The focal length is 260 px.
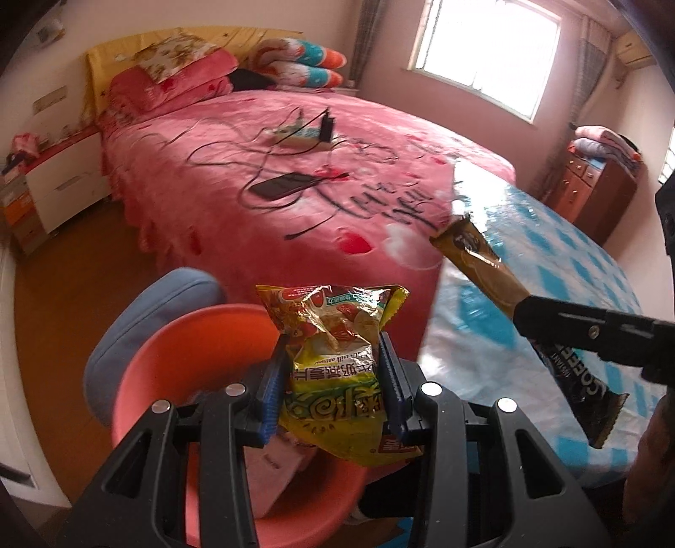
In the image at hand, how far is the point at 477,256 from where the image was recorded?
0.376 ft

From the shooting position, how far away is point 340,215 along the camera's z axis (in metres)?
0.40

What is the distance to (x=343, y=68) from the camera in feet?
7.36

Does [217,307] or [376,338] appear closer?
[376,338]

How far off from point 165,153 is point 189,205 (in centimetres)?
27.3

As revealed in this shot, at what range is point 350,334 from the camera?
110mm

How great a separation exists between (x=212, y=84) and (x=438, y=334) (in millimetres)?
1612

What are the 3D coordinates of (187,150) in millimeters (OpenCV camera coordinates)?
(-377, -324, 537)

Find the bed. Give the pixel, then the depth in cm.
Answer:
(236, 202), 40.2 cm

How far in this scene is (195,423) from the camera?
0.06 metres

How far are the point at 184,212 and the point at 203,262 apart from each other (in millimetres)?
119

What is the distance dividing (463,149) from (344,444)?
1332 mm

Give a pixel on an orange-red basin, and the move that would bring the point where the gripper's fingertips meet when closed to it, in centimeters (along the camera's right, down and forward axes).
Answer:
(186,358), offset (-14.3, 4.7, 8.2)

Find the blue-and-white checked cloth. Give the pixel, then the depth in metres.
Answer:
[549,261], 0.270 metres

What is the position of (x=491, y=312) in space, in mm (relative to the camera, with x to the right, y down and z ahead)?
(130, 30, 183)

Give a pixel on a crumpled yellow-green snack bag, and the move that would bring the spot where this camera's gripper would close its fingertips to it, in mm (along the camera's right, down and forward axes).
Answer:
(333, 358), offset (0, -2, -33)

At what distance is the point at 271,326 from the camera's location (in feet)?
0.76

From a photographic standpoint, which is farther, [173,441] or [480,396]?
[480,396]

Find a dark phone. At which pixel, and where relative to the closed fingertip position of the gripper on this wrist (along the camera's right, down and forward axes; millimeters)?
[279,185], offset (-101, -202, 326)

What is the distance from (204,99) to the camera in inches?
41.95

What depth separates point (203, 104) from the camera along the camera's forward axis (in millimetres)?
1014

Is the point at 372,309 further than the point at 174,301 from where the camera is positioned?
No
